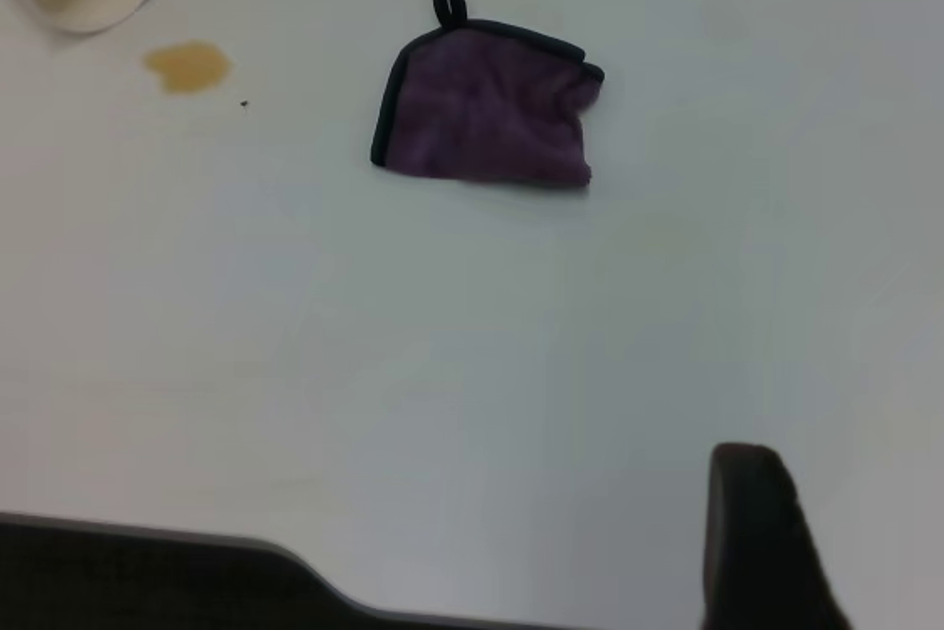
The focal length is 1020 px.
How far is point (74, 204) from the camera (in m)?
0.54
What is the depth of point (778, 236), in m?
0.56
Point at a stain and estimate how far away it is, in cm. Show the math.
Pixel: (192, 66)
Opposite edges: (160, 75), (226, 58)
Size in pixels = √((226 - 160)² + (75 - 58)²) = 68 px
Real size ≈ 3.8 cm
Distance from the camera = focal length · real size / size in pixels = 1020 · 3.8 / 68 = 57.0 cm
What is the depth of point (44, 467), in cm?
46.9
